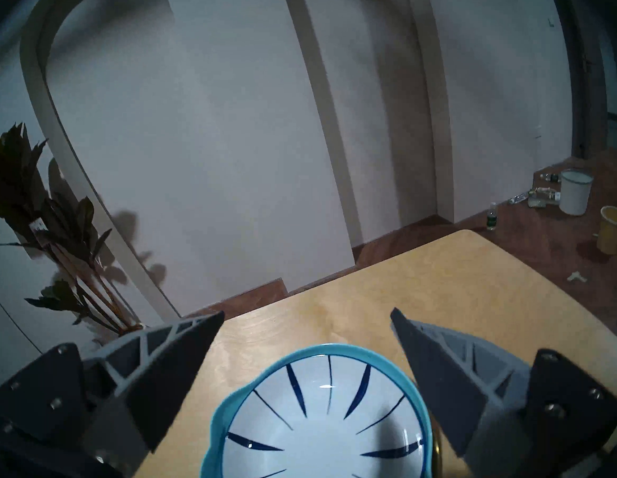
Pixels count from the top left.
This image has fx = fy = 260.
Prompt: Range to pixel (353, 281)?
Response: About 0.466 m from the camera.

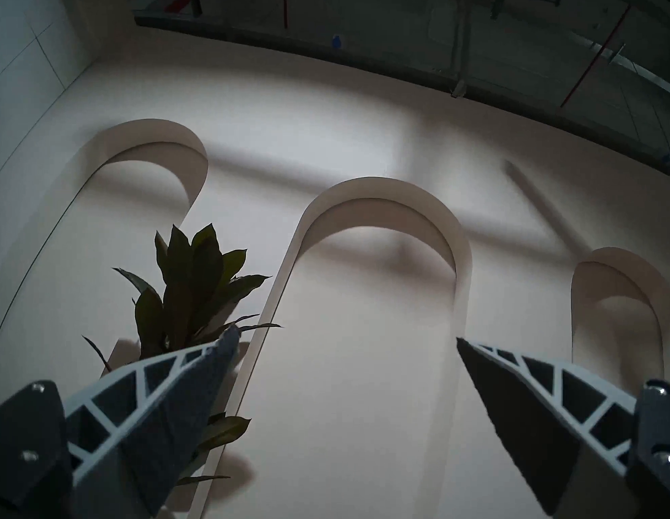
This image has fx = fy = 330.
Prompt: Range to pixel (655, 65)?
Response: About 3.185 m from the camera.

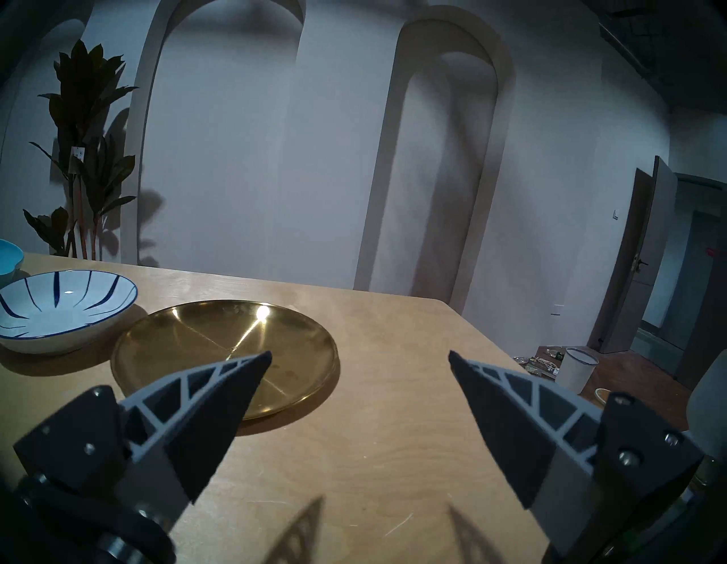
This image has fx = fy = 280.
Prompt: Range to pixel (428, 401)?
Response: About 0.277 m from the camera.

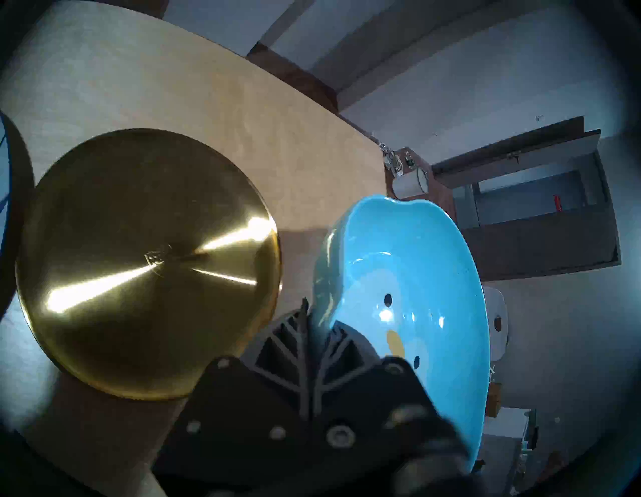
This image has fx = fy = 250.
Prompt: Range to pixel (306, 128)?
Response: About 0.358 m from the camera.

